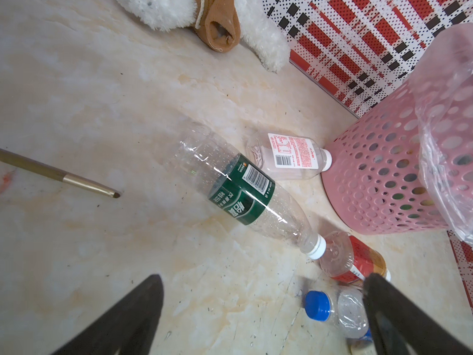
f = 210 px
Getting the TCP in line with the thin gold stick at (55,173) takes 184 mm to the left and 1 mm up.
Looking down the gripper's axis, the fingertips are behind the thin gold stick at (55,173) by 100 mm.
